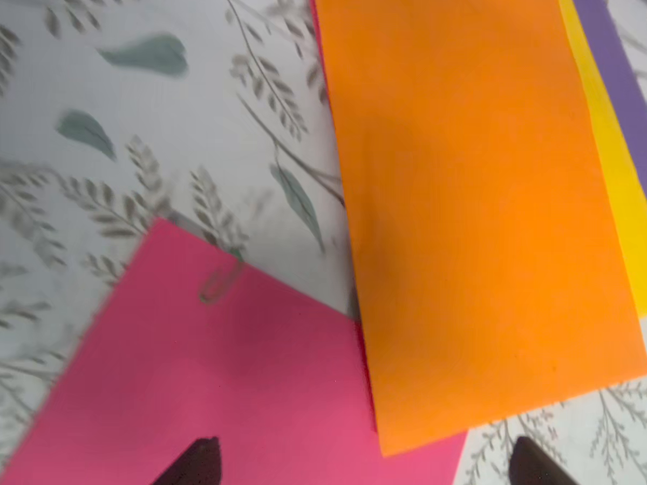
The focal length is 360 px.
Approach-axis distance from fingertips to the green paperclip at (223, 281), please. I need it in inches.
Around 2.3in.

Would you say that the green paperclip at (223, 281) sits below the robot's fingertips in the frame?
No.

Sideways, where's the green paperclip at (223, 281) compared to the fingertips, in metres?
0.054m left.

